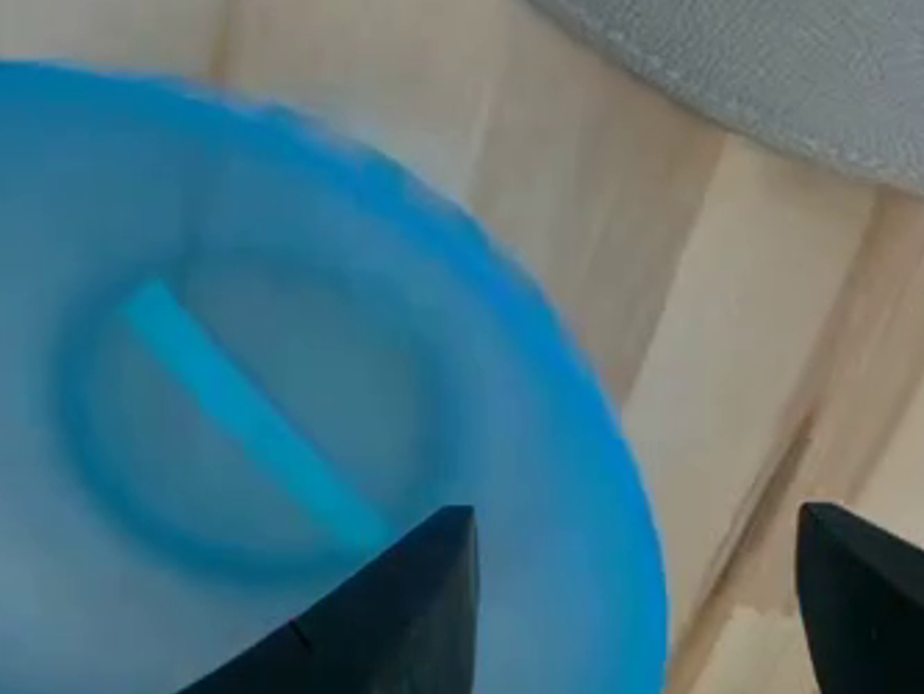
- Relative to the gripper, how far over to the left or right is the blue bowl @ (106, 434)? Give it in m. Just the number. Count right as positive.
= -0.11
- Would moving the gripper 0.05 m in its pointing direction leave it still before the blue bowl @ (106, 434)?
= yep
